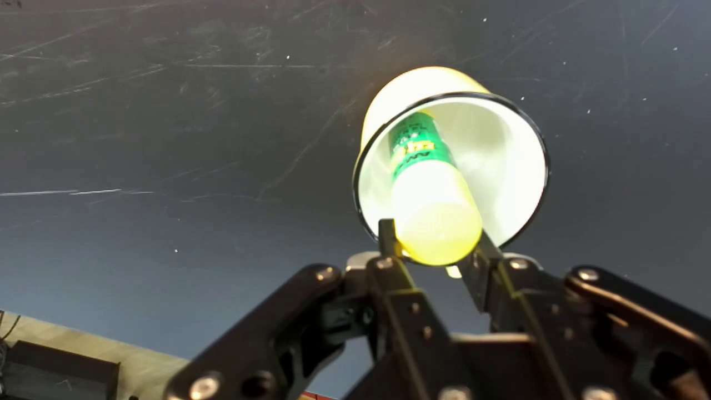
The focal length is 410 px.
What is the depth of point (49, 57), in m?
0.260
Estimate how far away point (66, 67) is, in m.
0.263
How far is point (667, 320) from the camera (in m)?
0.100
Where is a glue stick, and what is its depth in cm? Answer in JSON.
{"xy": [435, 213], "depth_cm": 14.6}
